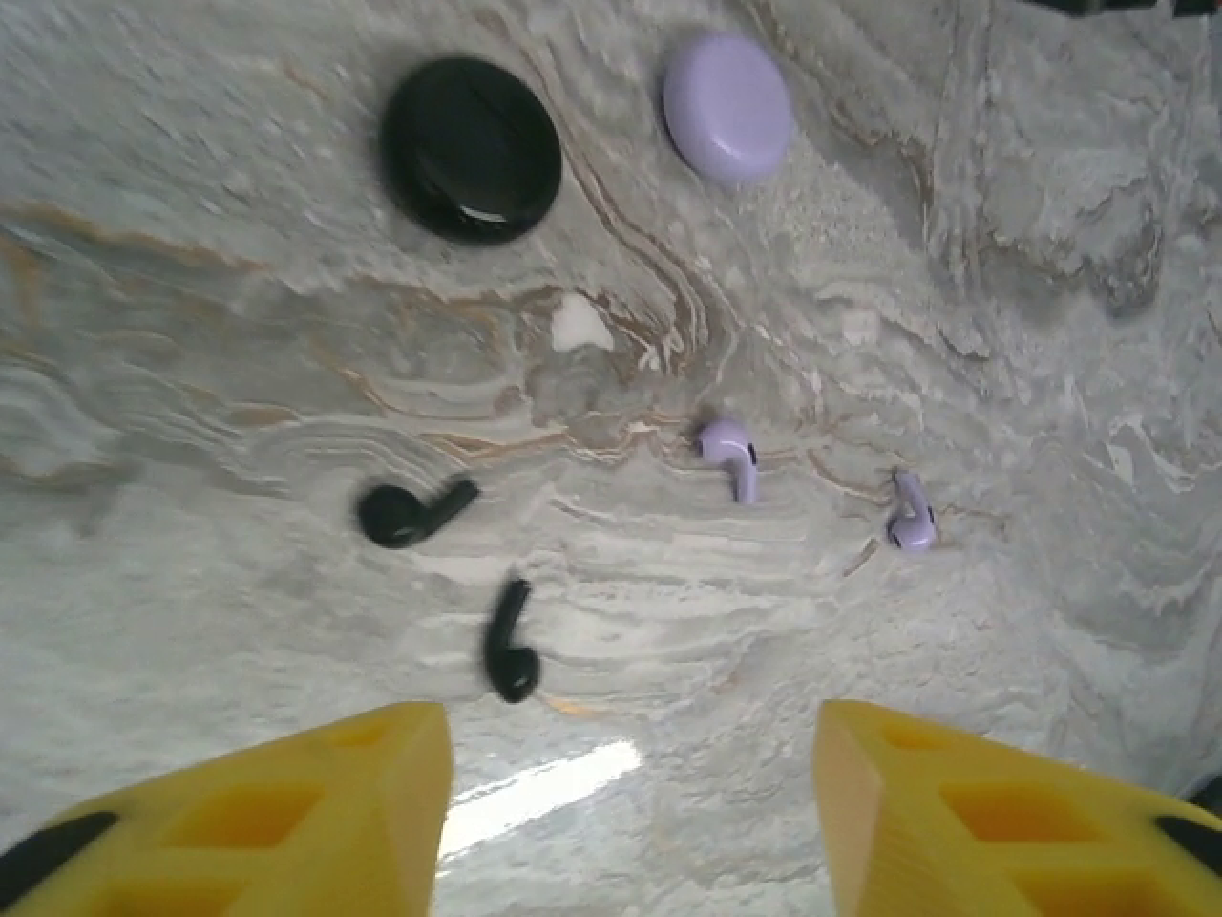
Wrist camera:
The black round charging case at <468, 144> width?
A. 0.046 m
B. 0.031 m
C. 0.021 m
A.
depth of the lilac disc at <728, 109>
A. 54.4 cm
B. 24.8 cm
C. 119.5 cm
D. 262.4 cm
B.
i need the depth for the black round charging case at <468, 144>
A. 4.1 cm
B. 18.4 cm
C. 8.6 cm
B.
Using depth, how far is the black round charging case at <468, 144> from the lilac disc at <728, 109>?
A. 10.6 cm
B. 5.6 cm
A.
